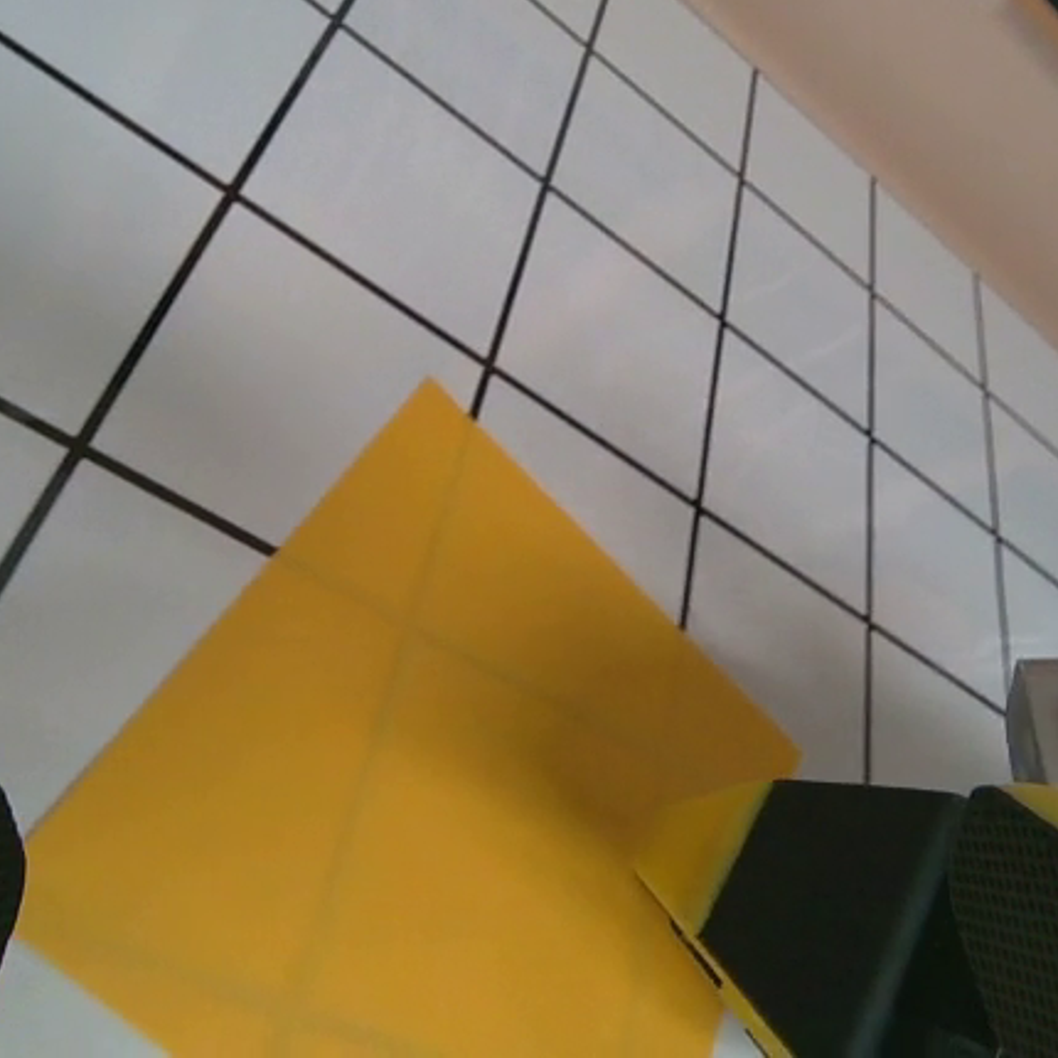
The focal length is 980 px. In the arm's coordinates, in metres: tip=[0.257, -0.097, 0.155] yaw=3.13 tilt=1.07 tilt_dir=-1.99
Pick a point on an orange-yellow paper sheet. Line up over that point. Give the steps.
Orange-yellow paper sheet: at (355, 842)
Where the gripper would land: (70, 904)
Gap right in the picture: about 0.066 m
Gap up in the picture: about 0.017 m
Picture right, in the arm's axes = (cos(yaw), sin(yaw)) = (cos(3.13), sin(3.13)) = (-1.000, 0.012)
Picture up, in the arm's axes = (-sin(yaw), cos(yaw)) = (-0.012, -1.000)
Move = gap right * picture right + gap up * picture up = 0.066 * (-1.000, 0.012) + 0.017 * (-0.012, -1.000) = (-0.066, -0.016) m
New position = tip + move = (0.257, -0.097) + (-0.066, -0.016) = (0.191, -0.113) m
Distance to move = sqrt((-0.066)^2 + (-0.016)^2) = 0.068 m
Lined up already (within 0.02 m)? 0.068 >= 0.02, so no
